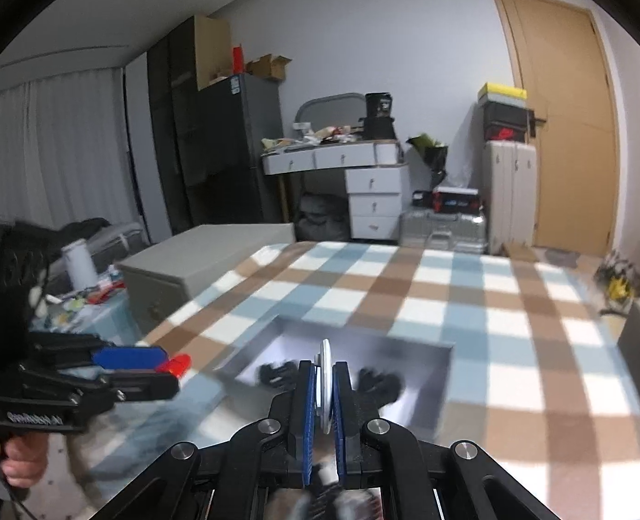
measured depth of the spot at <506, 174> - 1.26 meters.
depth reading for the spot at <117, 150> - 2.53 meters.
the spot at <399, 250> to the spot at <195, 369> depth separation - 0.31 meters.
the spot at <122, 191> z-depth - 2.68 meters.
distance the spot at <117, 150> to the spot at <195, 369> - 3.45 meters.
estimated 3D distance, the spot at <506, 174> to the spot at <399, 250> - 1.14 meters.
